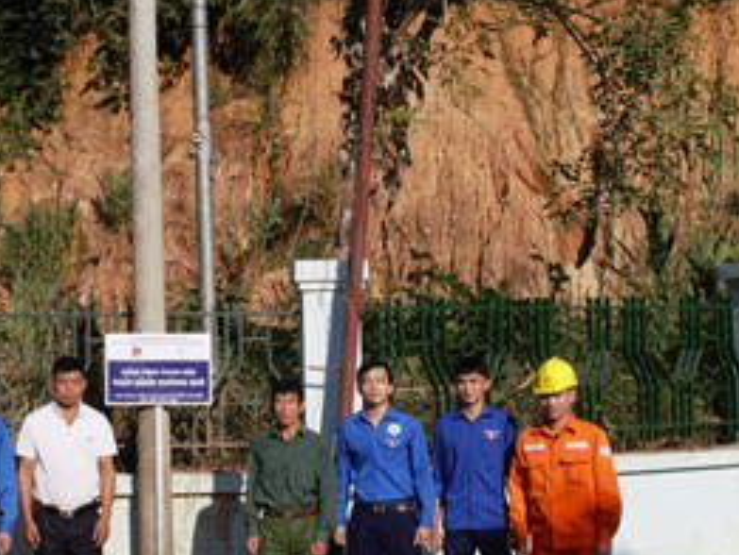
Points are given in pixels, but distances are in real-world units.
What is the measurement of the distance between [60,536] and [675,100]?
6.47m

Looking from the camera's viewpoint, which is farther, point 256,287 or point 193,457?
point 256,287

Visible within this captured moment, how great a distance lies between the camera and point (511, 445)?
6.59m

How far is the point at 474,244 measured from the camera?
17.2 metres

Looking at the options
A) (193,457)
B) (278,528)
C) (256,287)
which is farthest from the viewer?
(256,287)

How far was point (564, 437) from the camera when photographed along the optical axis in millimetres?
6243

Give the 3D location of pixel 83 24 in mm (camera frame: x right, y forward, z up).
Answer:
(-3945, 17489, 3492)

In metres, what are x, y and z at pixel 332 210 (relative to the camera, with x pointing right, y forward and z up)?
(-0.46, 16.19, 0.83)

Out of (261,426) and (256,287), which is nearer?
(261,426)

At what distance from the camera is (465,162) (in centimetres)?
1731

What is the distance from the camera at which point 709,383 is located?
8.67 meters

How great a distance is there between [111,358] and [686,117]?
5789mm

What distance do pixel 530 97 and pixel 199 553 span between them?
39.3 ft

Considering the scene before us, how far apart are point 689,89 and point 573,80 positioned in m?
7.83

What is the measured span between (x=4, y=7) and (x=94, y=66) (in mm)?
1613

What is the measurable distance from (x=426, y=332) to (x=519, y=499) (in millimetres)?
1750

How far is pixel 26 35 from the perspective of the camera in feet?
57.0

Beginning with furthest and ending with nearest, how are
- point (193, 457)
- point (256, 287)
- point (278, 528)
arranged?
point (256, 287)
point (193, 457)
point (278, 528)

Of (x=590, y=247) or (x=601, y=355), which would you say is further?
(x=590, y=247)

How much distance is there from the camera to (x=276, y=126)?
16991 mm

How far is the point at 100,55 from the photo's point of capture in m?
17.5

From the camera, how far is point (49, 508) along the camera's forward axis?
653 cm

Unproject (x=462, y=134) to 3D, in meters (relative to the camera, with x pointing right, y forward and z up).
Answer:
(1.24, 17.46, 1.92)
